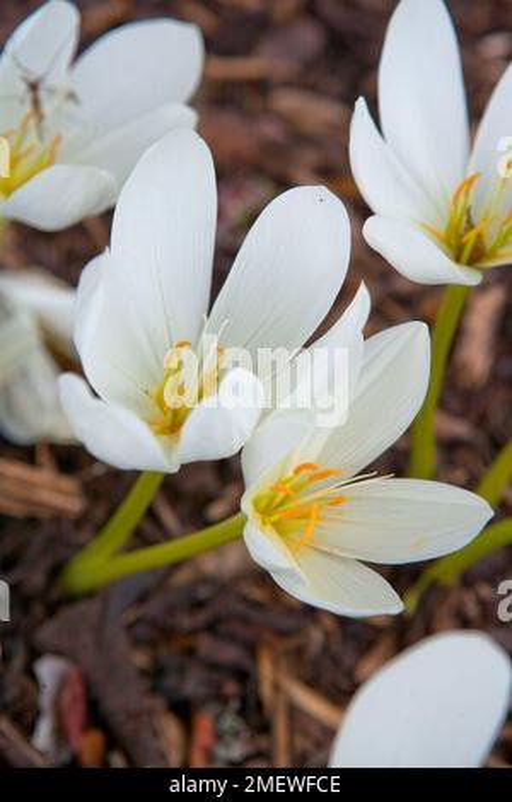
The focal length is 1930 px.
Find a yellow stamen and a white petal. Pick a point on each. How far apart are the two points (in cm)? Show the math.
Yellow stamen: pixel (301, 502), depth ≈ 34.3 cm
White petal: pixel (168, 238), depth ≈ 34.8 cm
Offset across the image ≈ 5.3 cm
Depth offset = 34.8 − 34.3 = 0.5 cm
Total distance = √(offset across the image² + depth offset²) = √(5.3² + 0.5²) = 5.3 cm
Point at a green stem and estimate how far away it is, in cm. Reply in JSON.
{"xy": [436, 383], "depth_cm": 38.0}
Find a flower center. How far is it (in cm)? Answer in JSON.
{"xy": [183, 386], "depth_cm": 34.8}
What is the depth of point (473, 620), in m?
0.43
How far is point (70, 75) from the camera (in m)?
0.39
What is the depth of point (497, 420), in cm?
47.3
